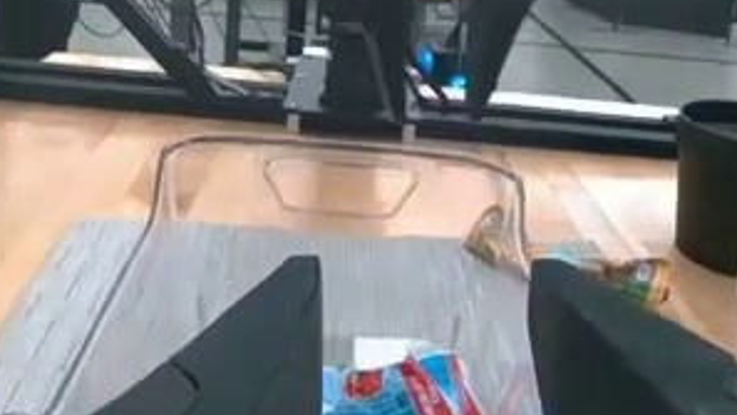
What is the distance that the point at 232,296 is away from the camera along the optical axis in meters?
0.460

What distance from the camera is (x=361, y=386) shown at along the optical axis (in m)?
0.299

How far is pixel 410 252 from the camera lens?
21.20 inches

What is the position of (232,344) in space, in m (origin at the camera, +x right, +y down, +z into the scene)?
(-0.013, 0.013, 0.078)

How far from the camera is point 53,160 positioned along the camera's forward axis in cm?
62.3

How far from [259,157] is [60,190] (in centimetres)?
16.7

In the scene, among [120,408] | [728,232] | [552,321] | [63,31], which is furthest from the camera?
[63,31]

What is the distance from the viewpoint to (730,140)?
1.709ft

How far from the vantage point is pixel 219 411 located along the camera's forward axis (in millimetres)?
66

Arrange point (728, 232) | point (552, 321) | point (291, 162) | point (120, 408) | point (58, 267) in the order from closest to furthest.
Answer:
point (120, 408), point (552, 321), point (58, 267), point (728, 232), point (291, 162)

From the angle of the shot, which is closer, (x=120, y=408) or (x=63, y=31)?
(x=120, y=408)

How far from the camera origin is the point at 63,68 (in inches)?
30.36

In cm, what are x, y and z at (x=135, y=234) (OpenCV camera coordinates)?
(-15.2, 1.7, 52.1)

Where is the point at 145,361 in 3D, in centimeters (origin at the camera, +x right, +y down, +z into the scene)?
(-10.8, 7.4, 39.1)

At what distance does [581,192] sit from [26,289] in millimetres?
434

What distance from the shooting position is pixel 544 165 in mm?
723

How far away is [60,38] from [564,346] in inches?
30.72

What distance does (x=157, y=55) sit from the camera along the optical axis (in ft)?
2.415

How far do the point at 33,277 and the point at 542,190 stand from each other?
39.8cm

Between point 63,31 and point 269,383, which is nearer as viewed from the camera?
point 269,383

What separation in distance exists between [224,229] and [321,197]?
0.316ft

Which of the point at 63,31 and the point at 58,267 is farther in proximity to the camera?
the point at 63,31
